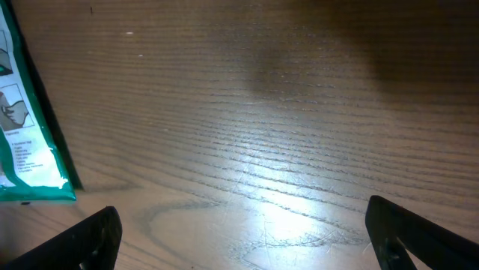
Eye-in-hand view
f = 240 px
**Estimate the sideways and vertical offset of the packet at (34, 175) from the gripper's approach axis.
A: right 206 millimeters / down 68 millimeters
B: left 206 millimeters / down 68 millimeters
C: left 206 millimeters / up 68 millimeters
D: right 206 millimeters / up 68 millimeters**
B

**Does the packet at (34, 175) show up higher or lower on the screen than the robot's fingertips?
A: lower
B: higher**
B

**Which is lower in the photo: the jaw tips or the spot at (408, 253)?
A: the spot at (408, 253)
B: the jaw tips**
A

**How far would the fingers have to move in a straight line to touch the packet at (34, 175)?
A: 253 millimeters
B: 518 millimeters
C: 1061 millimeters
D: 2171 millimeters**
A

